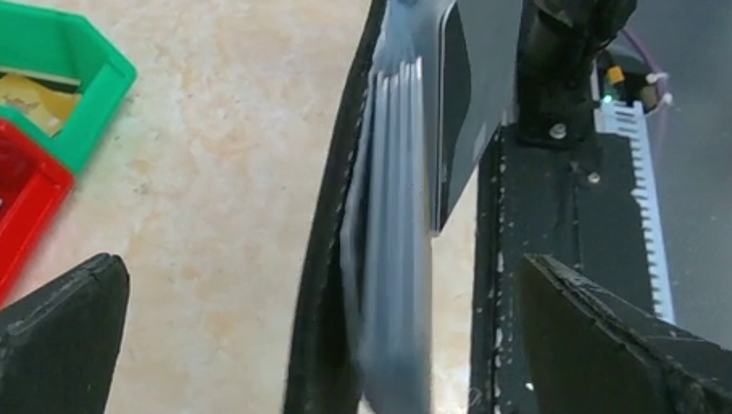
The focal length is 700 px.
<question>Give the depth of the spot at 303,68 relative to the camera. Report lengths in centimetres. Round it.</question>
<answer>The spot at 303,68 has a depth from the camera of 65 centimetres.</answer>
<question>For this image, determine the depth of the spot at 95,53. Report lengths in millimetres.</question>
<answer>The spot at 95,53 sits 565 millimetres from the camera.</answer>
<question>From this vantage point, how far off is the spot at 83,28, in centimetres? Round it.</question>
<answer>The distance from the camera to the spot at 83,28 is 55 centimetres.</answer>
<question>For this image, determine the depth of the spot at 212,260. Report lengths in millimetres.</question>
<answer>The spot at 212,260 is at a depth of 517 millimetres.</answer>
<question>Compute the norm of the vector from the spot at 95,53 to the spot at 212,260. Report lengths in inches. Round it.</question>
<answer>A straight line from the spot at 95,53 to the spot at 212,260 would be 8 inches long.</answer>
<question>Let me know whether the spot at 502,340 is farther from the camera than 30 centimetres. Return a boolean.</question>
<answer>True</answer>
